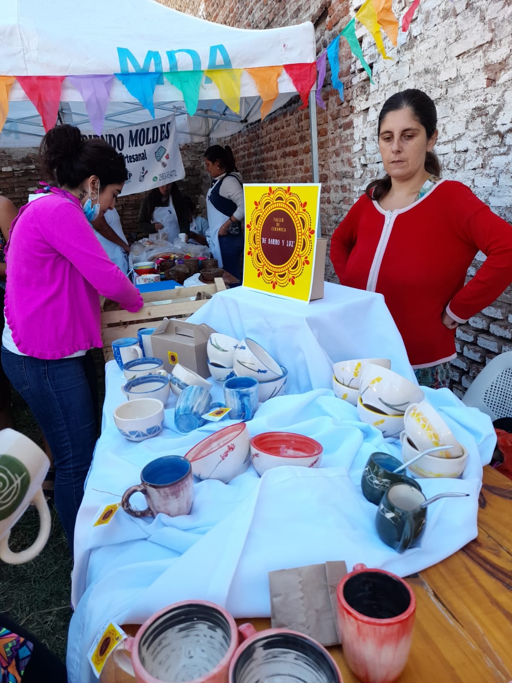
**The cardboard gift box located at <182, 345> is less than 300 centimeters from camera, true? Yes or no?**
yes

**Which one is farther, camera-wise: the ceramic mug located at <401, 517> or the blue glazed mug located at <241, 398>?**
The blue glazed mug.

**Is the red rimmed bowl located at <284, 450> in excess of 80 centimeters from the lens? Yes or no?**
yes

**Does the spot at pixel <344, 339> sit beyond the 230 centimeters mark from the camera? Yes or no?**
no

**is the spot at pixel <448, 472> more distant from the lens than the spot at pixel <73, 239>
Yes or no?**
no

